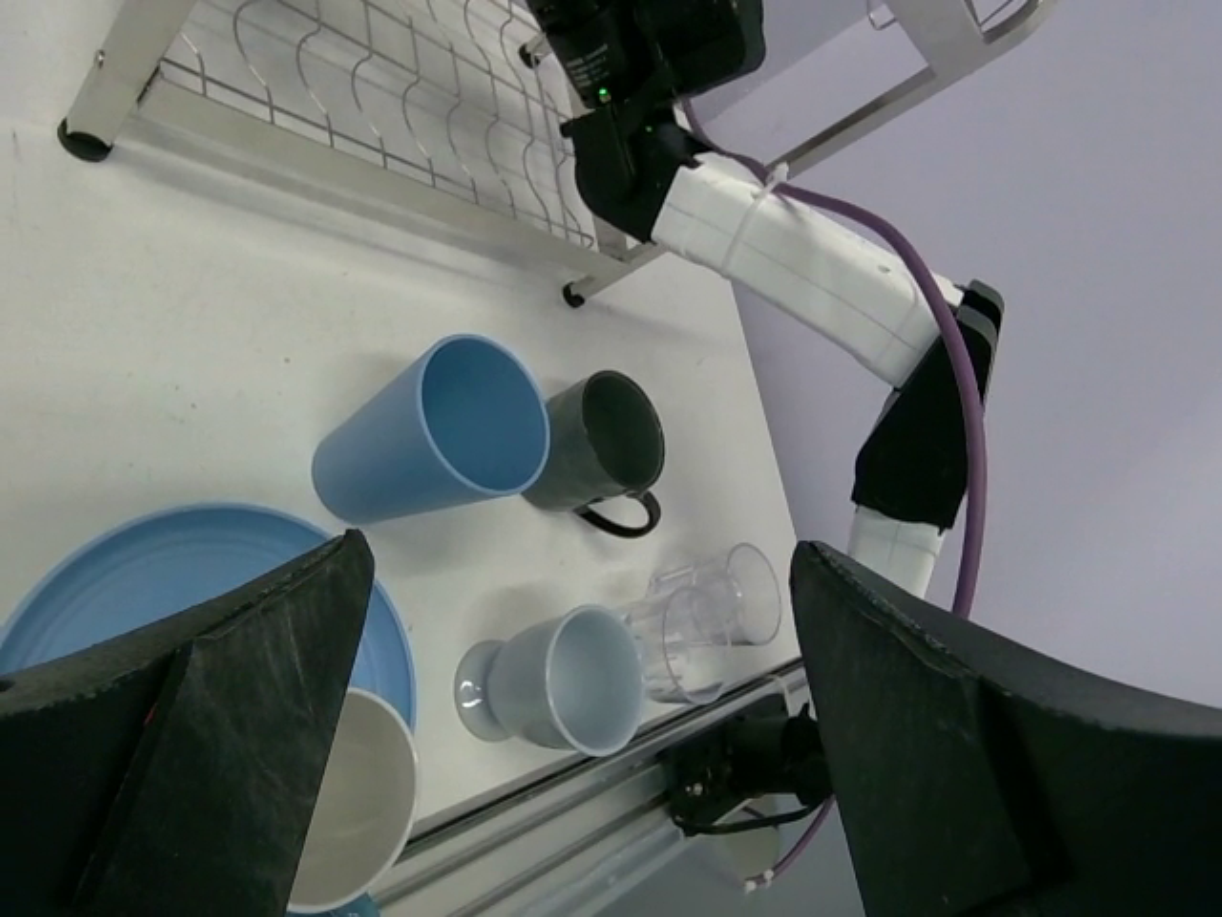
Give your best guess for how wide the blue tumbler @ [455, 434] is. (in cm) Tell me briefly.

Width-wise, the blue tumbler @ [455, 434] comes in at 7.5 centimetres.

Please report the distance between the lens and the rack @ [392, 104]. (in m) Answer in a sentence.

Seen from the camera, the rack @ [392, 104] lies at a depth of 0.571 metres.

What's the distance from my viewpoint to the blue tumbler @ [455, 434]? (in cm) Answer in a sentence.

The camera sees the blue tumbler @ [455, 434] at a depth of 44.7 centimetres.

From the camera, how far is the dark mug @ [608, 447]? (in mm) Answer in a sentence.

The camera is separated from the dark mug @ [608, 447] by 553 millimetres.

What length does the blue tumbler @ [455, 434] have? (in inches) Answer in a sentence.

The physical length of the blue tumbler @ [455, 434] comes to roughly 5.3 inches.

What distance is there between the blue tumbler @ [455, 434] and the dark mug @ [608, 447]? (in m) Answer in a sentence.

In the real scene, the blue tumbler @ [455, 434] and the dark mug @ [608, 447] are separated by 0.139 metres, point to point.

